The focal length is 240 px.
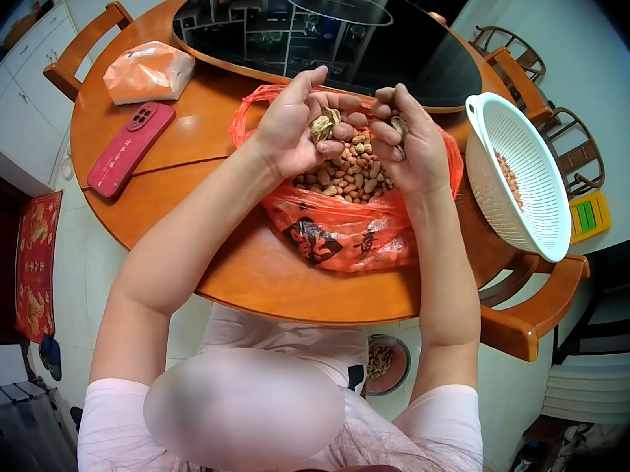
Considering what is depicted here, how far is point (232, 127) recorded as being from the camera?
24.9 centimetres

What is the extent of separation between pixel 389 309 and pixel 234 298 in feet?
0.612

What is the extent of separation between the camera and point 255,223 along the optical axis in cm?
27.9

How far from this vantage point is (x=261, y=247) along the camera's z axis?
0.276 metres

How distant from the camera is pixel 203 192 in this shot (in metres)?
0.198

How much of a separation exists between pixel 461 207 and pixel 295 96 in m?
0.310

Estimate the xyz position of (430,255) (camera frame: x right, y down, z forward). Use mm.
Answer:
(126, 21, 240)

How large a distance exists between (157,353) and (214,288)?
0.102 metres

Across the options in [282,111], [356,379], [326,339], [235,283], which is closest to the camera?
[282,111]

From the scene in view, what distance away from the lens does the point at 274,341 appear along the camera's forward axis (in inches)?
19.35

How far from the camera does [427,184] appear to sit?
21.2 centimetres

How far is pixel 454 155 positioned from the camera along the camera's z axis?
256 mm

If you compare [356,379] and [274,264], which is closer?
[274,264]

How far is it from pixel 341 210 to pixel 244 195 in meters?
0.099

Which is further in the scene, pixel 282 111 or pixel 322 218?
pixel 322 218

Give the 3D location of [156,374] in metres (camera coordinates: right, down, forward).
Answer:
(-0.157, 0.138, 0.172)

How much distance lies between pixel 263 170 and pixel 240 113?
103 mm

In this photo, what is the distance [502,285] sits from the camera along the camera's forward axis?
0.410 meters

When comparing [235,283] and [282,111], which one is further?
[235,283]

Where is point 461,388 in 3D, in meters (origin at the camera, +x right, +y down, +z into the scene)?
(0.167, 0.170, 0.192)

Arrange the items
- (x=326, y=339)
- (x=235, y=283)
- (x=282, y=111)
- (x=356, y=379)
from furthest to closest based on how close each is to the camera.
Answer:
(x=326, y=339) > (x=356, y=379) > (x=235, y=283) > (x=282, y=111)

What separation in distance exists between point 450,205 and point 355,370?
1.327 ft

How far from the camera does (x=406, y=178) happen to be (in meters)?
0.226
